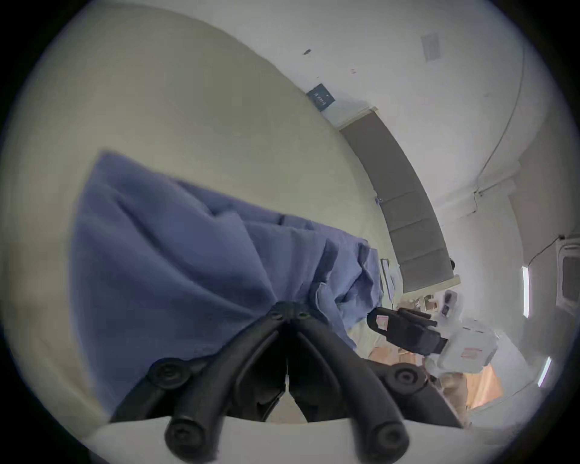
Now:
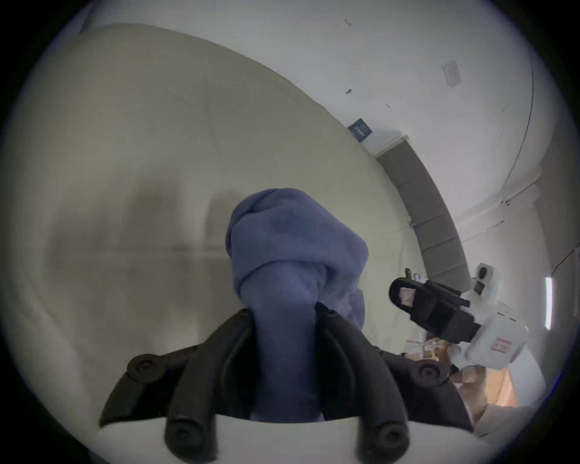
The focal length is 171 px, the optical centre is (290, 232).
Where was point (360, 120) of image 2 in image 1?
[320, 85]
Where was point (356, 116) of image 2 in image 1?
[316, 81]
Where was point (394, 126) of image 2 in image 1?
[362, 97]
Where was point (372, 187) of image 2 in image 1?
[320, 142]
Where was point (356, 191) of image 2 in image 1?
[281, 129]
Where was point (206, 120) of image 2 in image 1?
out of view
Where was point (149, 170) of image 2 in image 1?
out of view
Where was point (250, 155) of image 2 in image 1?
out of view
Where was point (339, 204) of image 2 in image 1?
[221, 123]
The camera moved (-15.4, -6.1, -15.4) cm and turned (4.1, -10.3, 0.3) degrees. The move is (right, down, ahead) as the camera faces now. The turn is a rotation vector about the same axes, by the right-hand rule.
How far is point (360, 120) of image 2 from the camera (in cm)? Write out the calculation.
Same point in image 1: (320, 85)
Lens distortion: too large to triangulate
Depth by eye ~ 94.2 cm
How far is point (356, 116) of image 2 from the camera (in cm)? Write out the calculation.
Same point in image 1: (316, 81)
Lens distortion: too large to triangulate
Depth by eye ~ 91.6 cm
